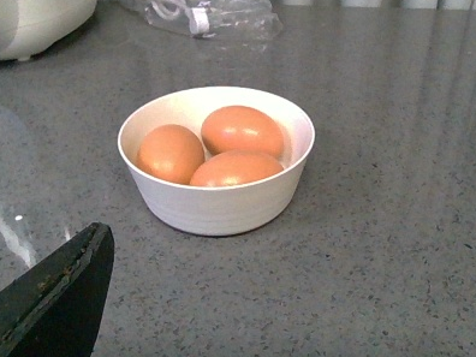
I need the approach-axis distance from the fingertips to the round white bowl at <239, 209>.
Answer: 127 mm ahead.
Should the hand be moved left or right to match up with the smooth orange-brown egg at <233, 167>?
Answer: Left.
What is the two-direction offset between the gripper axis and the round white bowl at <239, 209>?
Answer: To line the gripper up with the round white bowl at <239, 209> in its own frame, it should move 20 mm to the left and 96 mm down.
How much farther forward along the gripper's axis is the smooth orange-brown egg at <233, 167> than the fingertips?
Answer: That'd be 144 mm.
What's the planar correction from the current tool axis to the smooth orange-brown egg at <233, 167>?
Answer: Go 23 mm to the left and 80 mm down.
